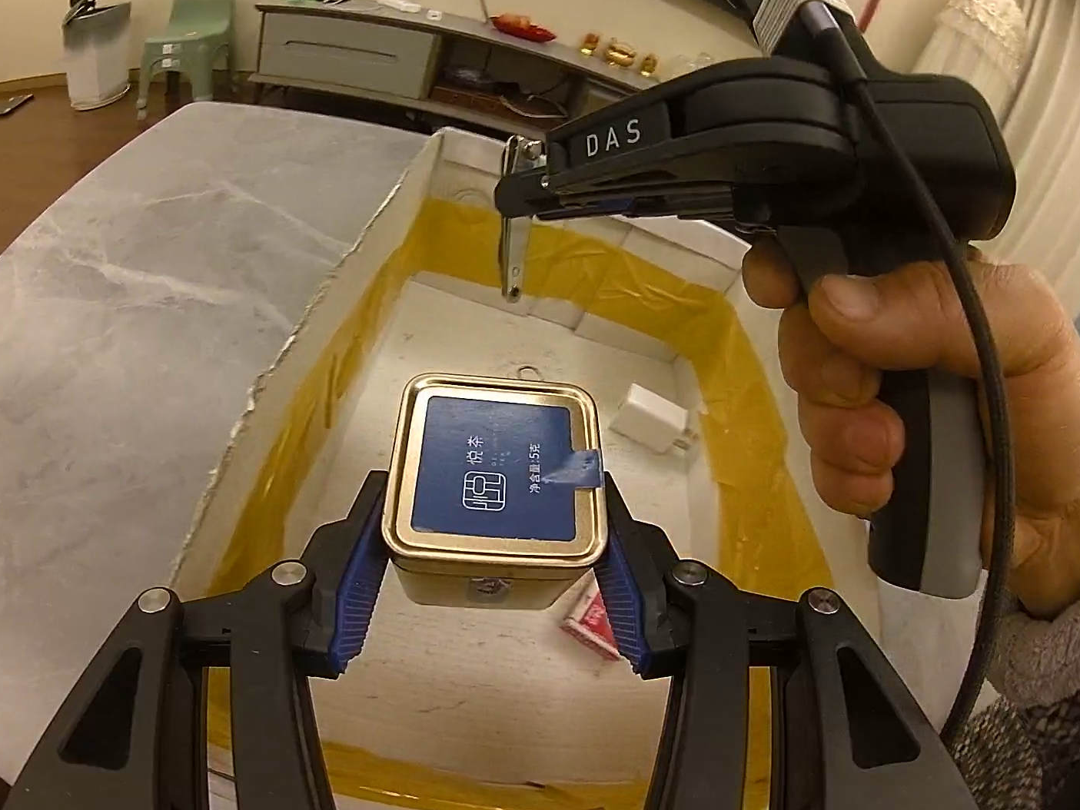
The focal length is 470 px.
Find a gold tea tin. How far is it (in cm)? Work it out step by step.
Position in the image: (495, 512)
Endpoints: (388, 485), (604, 502)
Size in pixels = sqrt((604 - 388)**2 + (502 - 485)**2) = 217 px
Actual size ~ 4.7 cm
Distance = focal length * actual size / size in pixels = 470 * 4.7 / 217 = 10.2 cm
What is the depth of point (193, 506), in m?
0.20
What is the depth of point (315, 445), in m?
0.19
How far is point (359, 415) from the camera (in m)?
0.26
